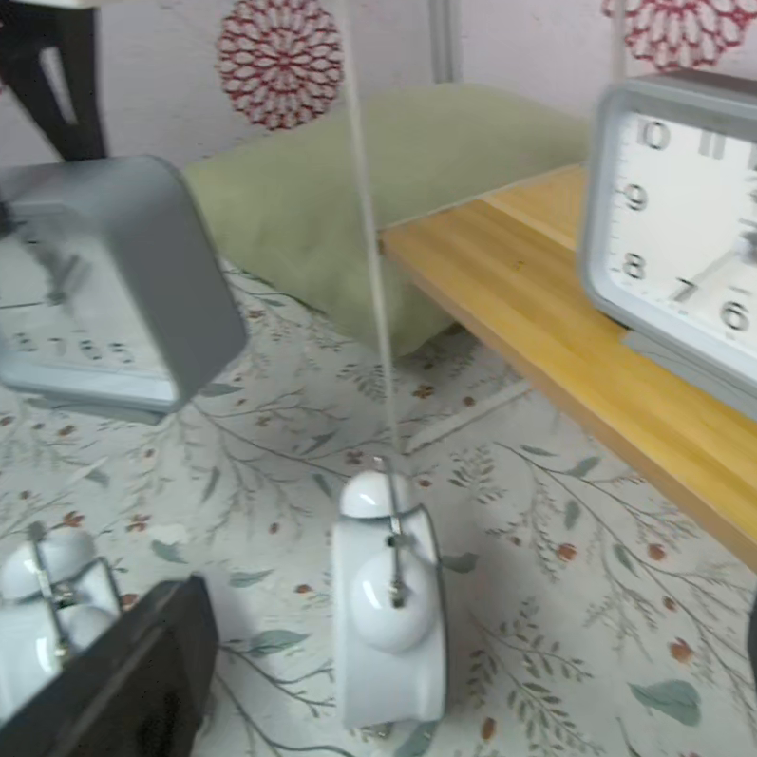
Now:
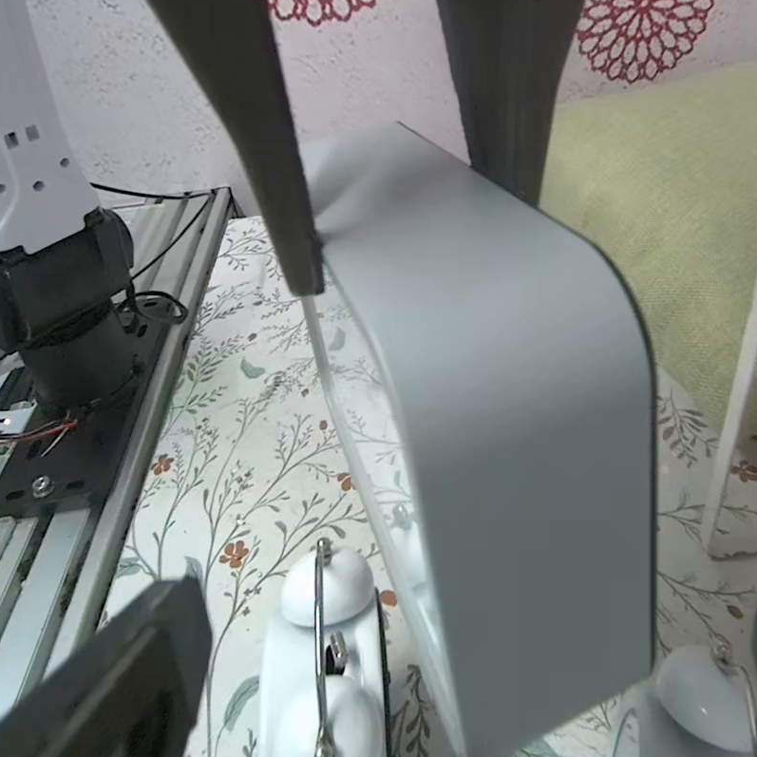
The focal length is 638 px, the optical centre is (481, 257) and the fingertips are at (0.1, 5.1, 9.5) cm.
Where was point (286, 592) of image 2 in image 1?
[3, 580]
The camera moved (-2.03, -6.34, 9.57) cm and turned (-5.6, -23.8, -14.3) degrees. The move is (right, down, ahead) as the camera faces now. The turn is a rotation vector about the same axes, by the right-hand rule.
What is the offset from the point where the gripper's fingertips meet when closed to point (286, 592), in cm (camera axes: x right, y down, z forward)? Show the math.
In image 1: (3, 580)
Lens distortion: small
Without the rotation = (3, 580) rotated by (5.6, 23.8, 14.3) degrees = (299, 383)
Shift in y = 383 - 592 = -209 px
Pixels from centre = 383 - 257 = 126 px
Depth = (focal length * move down - pixels from centre * move ahead) / shift = (638 * (-6.34) - 126 * 9.57) / (-209) = (-4044.92 - 1205.82) / (-209) = -5250.74 / (-209) = 25.1 cm
Right of the camera ~ -7.7 cm
Down from the camera ~ 12.3 cm
Offset = (right, down, depth) - fingertips = (-7.7, 12.3, 25.1) - (0.1, 5.1, 9.5) = (-7.8, 7.2, 15.6) cm
Between the fingers? no
